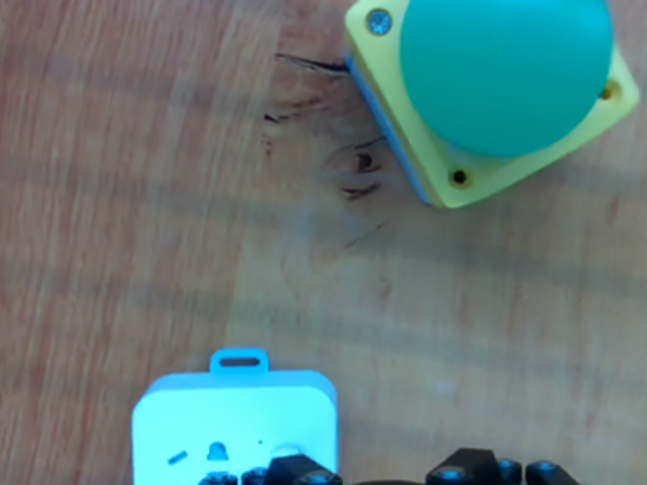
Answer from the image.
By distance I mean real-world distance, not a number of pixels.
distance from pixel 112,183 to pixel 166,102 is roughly 4 cm
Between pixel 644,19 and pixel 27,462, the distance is 30 cm.
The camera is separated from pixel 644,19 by 30 cm.
